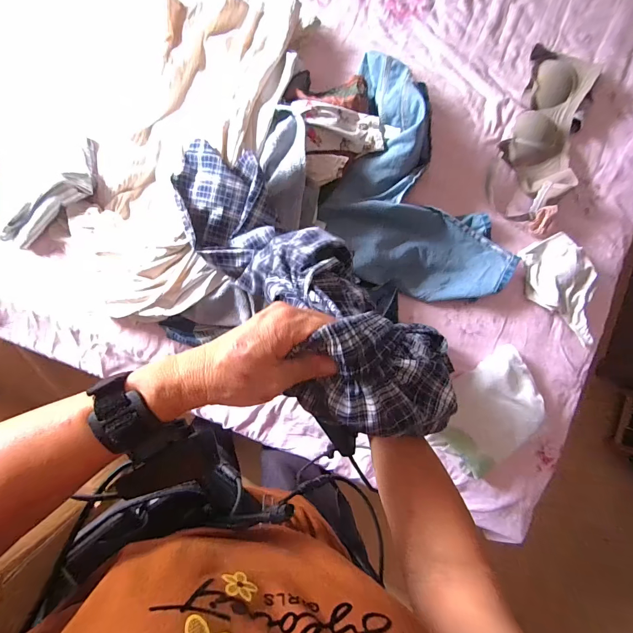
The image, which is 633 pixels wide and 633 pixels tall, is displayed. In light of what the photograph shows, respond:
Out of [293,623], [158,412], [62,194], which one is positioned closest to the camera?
[293,623]

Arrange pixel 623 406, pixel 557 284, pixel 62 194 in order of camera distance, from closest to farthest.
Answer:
pixel 62 194
pixel 557 284
pixel 623 406

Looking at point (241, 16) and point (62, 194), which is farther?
point (241, 16)

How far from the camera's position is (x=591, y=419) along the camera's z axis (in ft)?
4.56

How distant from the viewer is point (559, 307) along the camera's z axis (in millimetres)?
758

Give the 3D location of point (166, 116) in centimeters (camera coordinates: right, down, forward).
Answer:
(-31.1, -41.5, 70.2)

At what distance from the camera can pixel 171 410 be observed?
0.760 ft

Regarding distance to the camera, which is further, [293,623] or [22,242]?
[22,242]

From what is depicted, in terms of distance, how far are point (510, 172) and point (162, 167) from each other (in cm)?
76.0

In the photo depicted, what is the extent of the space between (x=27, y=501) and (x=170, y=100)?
2.495 feet

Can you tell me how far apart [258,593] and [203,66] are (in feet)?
2.93

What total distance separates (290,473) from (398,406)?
0.39 meters

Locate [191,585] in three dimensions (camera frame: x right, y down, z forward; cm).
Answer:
(-7.0, 15.0, 18.9)

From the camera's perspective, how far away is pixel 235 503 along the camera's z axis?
0.34 meters

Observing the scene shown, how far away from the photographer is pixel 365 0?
0.78 meters

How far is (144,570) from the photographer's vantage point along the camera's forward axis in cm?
20.3

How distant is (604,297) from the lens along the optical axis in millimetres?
808

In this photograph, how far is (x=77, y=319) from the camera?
2.214 ft

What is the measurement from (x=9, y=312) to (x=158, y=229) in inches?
14.00

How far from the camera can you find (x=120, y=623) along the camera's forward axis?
0.17 m

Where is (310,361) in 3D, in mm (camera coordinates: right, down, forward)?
(-5, 34, 260)

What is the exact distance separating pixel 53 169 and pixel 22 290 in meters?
0.25

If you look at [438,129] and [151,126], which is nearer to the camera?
[151,126]
